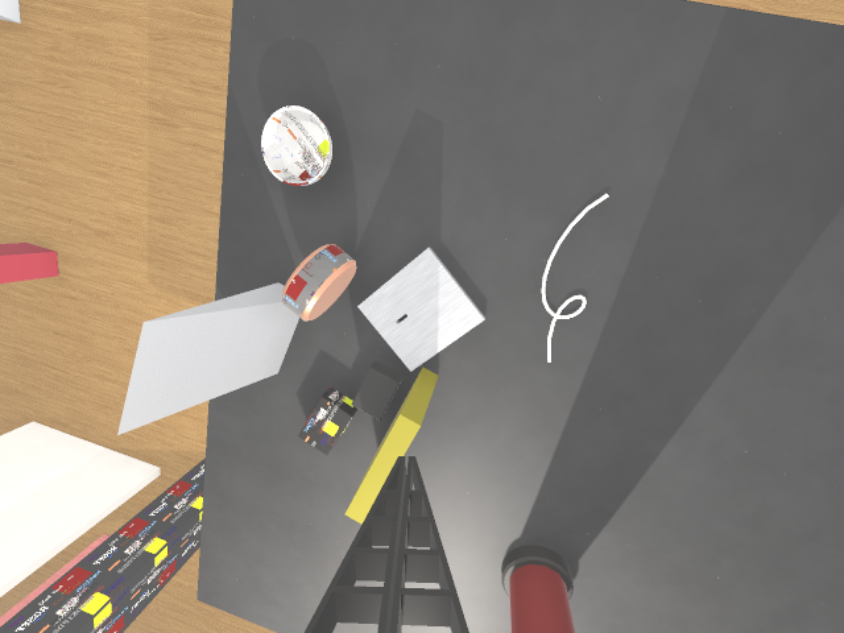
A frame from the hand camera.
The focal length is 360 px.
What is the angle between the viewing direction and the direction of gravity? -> 18 deg
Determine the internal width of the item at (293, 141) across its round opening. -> 7.2 centimetres
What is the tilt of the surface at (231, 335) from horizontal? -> 77 deg
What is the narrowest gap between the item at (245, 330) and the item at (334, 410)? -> 7.0 centimetres
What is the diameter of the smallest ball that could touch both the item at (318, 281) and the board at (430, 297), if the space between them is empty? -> 2.5 centimetres
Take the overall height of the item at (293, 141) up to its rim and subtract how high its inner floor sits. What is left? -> 2.0 centimetres
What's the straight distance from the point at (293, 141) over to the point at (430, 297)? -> 22.7 centimetres
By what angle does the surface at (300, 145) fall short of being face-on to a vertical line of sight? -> 0 deg
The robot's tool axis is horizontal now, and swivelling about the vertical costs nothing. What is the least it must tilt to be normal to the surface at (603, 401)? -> 90 deg
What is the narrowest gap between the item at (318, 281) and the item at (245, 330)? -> 1.1 centimetres
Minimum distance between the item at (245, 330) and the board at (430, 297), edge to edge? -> 6.9 centimetres
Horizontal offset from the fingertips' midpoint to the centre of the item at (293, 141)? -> 24.1 centimetres
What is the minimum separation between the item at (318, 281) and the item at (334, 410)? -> 10.3 centimetres
